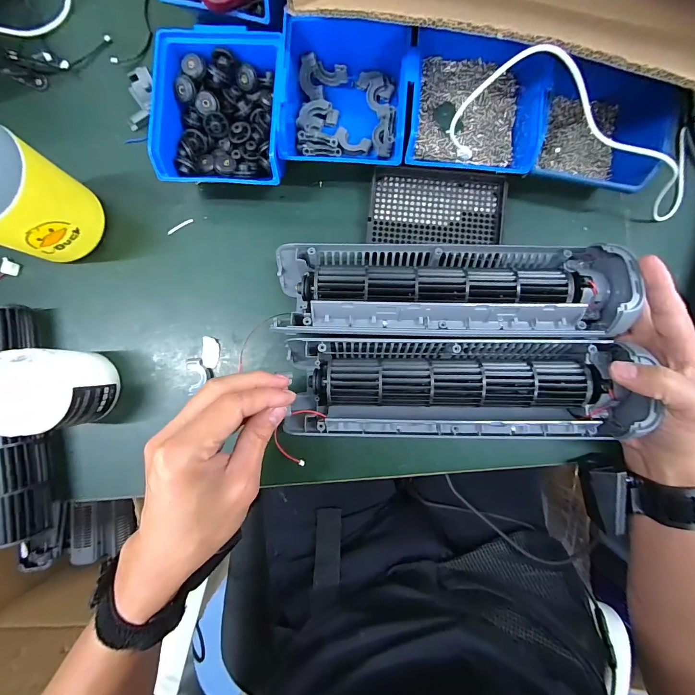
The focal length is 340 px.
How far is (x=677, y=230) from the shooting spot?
1.171ft

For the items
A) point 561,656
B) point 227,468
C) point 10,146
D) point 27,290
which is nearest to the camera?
point 227,468

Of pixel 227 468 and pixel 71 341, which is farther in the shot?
pixel 71 341

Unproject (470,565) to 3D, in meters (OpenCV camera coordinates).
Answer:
(0.149, 0.264, 0.408)

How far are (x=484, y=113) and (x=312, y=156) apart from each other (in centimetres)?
17.9

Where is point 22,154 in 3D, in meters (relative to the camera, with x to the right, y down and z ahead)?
(-0.265, -0.157, 0.275)

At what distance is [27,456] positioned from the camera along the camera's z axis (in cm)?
33.5

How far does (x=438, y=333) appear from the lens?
0.293 m

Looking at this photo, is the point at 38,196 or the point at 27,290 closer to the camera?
the point at 38,196

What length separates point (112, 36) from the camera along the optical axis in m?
0.381

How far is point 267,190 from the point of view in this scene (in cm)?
36.6

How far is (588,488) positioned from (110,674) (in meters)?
0.412

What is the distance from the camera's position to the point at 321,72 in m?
0.355

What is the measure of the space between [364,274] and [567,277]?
17.8 centimetres

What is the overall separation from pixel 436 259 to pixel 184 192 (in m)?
0.279

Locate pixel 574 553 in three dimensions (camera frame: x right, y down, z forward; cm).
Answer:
(37.9, 34.5, 56.3)

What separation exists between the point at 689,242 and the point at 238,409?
19.03 inches

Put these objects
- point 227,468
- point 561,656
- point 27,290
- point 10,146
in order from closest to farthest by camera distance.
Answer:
point 227,468, point 10,146, point 561,656, point 27,290

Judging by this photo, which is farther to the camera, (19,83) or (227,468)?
(19,83)

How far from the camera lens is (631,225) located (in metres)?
0.357

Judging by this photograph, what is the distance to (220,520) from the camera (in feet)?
0.735

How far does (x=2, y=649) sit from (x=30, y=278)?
838 mm

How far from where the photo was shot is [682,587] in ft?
0.969
